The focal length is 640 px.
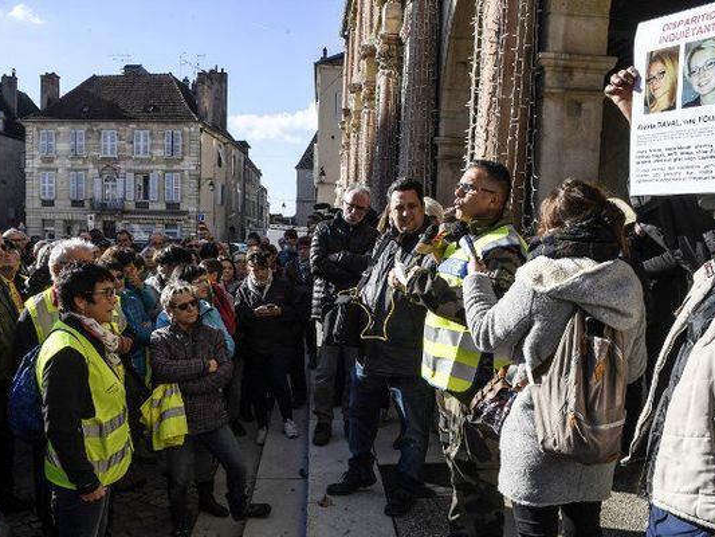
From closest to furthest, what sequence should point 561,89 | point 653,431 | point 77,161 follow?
point 653,431, point 561,89, point 77,161

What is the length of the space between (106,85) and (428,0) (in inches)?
1864

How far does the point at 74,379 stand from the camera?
9.85ft

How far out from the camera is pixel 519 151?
210 inches

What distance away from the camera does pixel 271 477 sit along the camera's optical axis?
17.0 feet

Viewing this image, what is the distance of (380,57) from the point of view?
1291 centimetres

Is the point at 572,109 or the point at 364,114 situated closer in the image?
the point at 572,109

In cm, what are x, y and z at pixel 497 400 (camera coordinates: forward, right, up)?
(266, 59, -55)

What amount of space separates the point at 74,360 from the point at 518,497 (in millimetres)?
2085

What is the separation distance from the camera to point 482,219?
3.11 m

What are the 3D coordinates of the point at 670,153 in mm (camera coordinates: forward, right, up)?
(2802, 1388, 509)

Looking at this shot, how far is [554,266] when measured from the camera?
226 centimetres

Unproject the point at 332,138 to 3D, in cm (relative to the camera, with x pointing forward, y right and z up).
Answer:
(3893, -156, 793)

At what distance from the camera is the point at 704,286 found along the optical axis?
2228 mm

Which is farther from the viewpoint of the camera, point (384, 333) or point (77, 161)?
point (77, 161)

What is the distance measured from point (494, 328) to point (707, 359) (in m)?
0.71

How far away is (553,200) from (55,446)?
2494 mm

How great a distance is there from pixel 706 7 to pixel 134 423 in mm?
3535

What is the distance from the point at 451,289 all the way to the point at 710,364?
4.13 ft

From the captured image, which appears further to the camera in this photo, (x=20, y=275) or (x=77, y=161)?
(x=77, y=161)

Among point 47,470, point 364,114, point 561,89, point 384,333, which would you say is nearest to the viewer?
point 47,470

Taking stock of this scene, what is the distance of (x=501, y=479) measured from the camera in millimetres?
2474

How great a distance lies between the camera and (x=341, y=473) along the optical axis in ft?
15.7
